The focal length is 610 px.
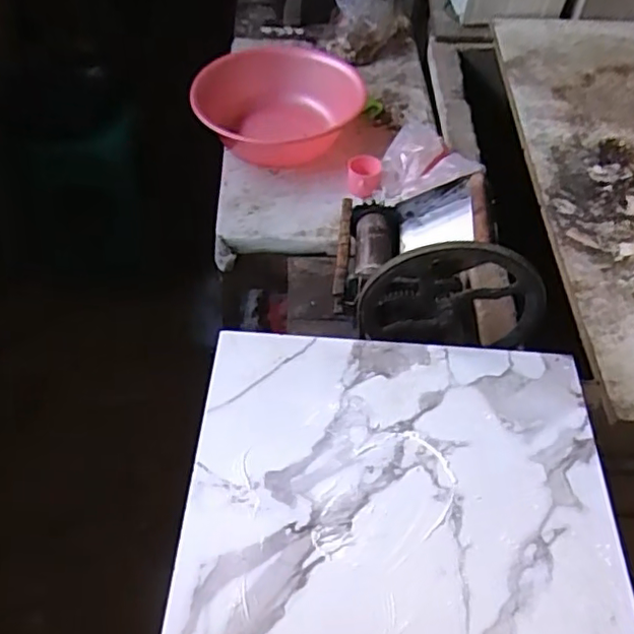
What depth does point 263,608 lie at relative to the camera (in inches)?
24.05

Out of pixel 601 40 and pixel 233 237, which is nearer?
pixel 233 237

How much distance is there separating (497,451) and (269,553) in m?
0.317

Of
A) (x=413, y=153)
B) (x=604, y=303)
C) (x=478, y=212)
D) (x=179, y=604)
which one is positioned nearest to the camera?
(x=179, y=604)

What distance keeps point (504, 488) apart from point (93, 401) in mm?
1441

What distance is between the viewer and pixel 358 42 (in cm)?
204.6

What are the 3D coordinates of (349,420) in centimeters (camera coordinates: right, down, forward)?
(4.0, 13.7, 78.9)

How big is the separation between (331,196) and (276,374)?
0.776 metres

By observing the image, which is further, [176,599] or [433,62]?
[433,62]

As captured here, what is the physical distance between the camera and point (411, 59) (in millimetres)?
2140

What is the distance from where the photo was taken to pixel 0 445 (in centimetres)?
168.1

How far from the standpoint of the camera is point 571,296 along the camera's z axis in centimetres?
130.6

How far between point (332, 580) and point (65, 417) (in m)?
1.378

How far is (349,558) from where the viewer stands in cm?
65.6

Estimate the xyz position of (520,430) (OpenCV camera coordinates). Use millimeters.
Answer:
(262, 152, 804)

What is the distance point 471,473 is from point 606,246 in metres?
0.875

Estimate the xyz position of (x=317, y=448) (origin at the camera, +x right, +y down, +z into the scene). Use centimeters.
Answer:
(-0.1, 16.8, 75.6)

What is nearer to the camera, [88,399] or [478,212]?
[478,212]

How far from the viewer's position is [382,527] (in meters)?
0.685

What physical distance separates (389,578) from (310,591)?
89mm

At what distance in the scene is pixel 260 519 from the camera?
0.683 meters

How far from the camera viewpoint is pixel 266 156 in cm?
156.9

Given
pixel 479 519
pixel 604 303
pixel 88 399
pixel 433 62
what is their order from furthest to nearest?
pixel 433 62 > pixel 88 399 > pixel 604 303 > pixel 479 519
